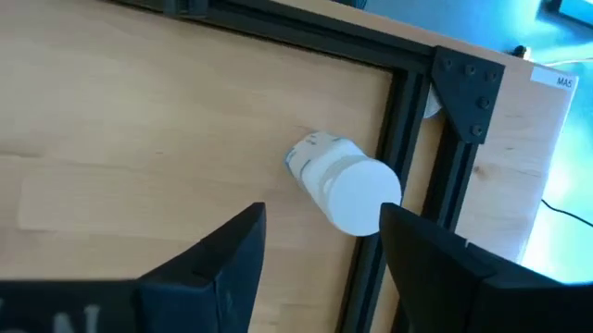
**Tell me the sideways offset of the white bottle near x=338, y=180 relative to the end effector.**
0.9 cm right

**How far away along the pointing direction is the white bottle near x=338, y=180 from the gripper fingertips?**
4.0 cm

